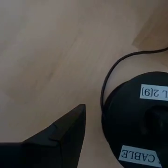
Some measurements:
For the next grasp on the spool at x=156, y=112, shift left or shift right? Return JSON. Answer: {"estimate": "right"}
